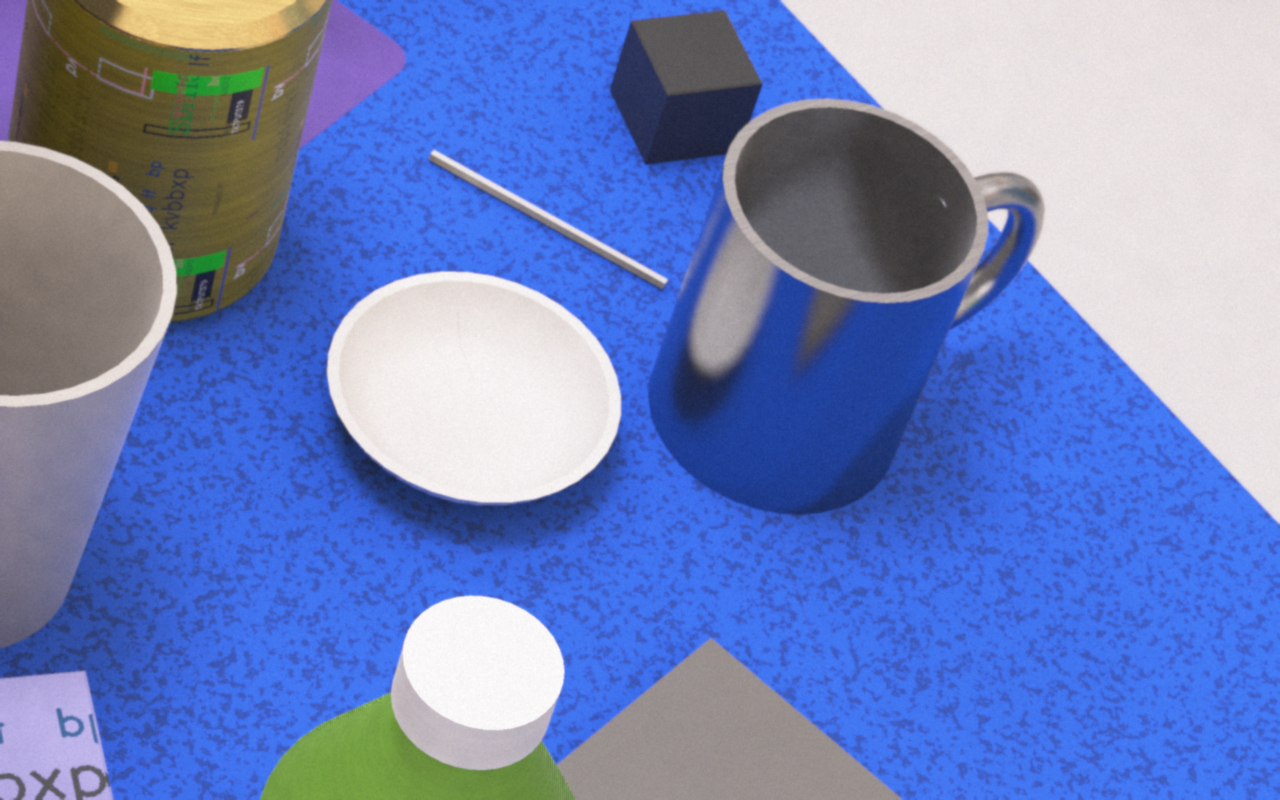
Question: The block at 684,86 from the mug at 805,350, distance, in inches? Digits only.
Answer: 5.0

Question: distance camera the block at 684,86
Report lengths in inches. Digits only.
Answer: 41.7

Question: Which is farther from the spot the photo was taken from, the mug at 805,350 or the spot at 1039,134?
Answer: spot at 1039,134

